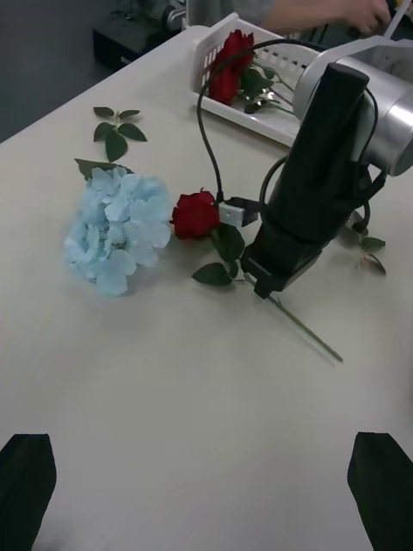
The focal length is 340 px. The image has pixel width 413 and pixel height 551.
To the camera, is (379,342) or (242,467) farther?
(379,342)

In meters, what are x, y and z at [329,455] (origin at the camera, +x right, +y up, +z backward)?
(0.141, -0.205, -0.380)

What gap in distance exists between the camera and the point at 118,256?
41.2 cm

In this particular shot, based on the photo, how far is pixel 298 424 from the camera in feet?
1.287

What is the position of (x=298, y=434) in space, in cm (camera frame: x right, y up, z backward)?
(10.7, -18.3, -38.6)

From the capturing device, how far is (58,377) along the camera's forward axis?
367mm

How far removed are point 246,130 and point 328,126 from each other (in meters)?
0.479

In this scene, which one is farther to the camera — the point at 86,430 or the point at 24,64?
the point at 24,64

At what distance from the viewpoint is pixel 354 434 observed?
399 mm

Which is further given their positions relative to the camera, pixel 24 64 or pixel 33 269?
pixel 24 64

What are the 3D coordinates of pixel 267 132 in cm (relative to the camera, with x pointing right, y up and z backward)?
(12.7, 29.3, -68.6)

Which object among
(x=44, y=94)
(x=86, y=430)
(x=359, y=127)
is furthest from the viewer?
(x=44, y=94)

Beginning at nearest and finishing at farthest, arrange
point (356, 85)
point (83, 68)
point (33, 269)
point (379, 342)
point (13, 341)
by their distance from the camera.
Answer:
point (356, 85) → point (13, 341) → point (33, 269) → point (379, 342) → point (83, 68)

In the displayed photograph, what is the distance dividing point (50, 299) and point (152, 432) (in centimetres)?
20.2

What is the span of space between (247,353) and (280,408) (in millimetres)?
75

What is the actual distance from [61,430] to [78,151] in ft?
1.457

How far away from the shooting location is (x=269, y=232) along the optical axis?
37.0 centimetres

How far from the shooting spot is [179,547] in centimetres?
30.6

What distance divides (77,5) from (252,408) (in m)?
3.380

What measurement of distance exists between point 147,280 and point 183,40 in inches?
31.19

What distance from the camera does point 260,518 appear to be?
0.331 metres

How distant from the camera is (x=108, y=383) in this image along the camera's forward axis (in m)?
0.375

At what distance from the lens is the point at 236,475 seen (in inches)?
13.73
